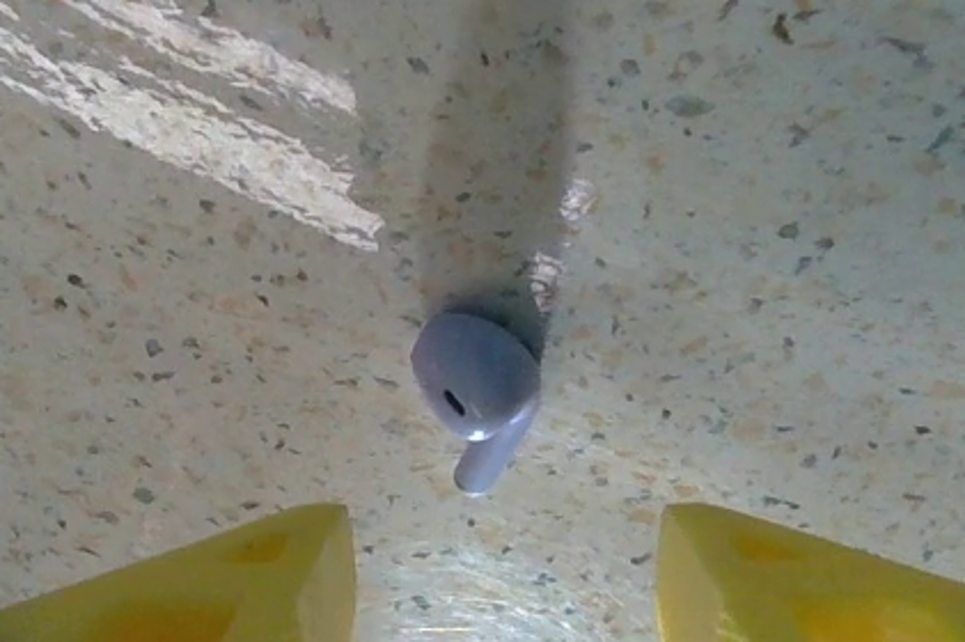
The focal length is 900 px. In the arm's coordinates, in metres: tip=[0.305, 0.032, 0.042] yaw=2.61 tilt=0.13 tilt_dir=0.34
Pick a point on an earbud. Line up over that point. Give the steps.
Earbud: at (477, 374)
Going straight down, the gripper lands at: (515, 395)
Gap right in the image ≈ -0.004 m
Gap up in the image ≈ 0.002 m
Image right, in the arm's axes = (cos(yaw), sin(yaw)) = (cos(2.61), sin(2.61)) = (-0.862, 0.507)
Image up, in the arm's axes = (-sin(yaw), cos(yaw)) = (-0.507, -0.862)
Move = gap right * image right + gap up * image up = -0.004 * (-0.862, 0.507) + 0.002 * (-0.507, -0.862) = (0.002, -0.004) m
Goal = tip + move = (0.305, 0.032) + (0.002, -0.004) = (0.307, 0.028) m
Length of the move = sqrt(0.002^2 + (-0.004)^2) = 0.004 m
Lined up to begin with (within 0.02 m)? 0.004 < 0.02, so yes
